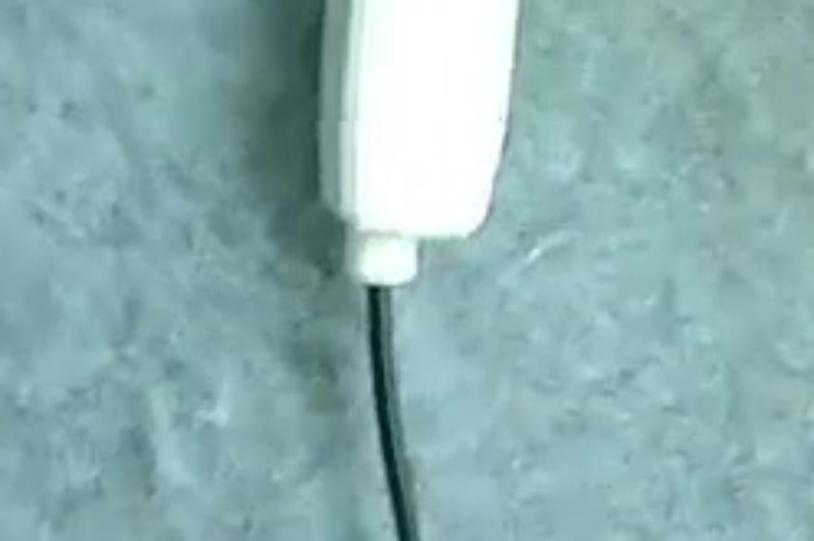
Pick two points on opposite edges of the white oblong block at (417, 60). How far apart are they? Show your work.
Physical size ≈ 2.6 cm
Edge pixels: (323, 52), (513, 69)
Apparent size = √((513 − 323)² + (69 − 52)²) = 191 px
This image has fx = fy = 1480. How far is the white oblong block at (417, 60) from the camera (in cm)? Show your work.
Distance from the camera = focal length × physical size ÷ apparent size = 1480 × 2.6 ÷ 191 = 20.1 cm
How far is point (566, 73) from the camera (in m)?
0.219
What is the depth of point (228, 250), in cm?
21.8
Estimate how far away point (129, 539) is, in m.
0.227
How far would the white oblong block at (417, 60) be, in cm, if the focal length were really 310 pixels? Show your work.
Distance from the camera = focal length × physical size ÷ apparent size = 310 × 2.6 ÷ 191 = 4.2 cm
